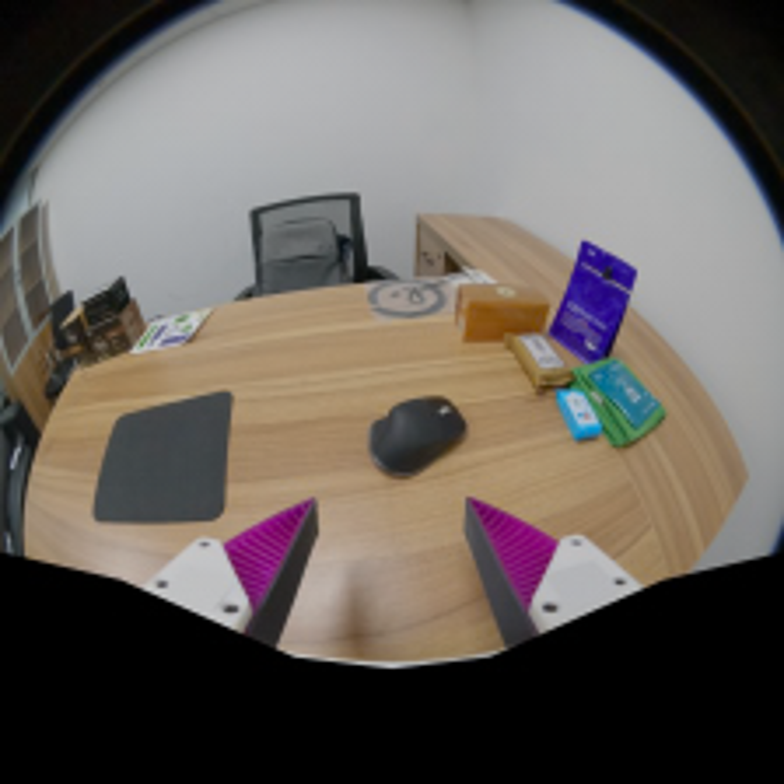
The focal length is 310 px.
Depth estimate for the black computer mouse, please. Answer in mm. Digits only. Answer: 318
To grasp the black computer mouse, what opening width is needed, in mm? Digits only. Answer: 68
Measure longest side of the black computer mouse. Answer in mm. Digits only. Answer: 113
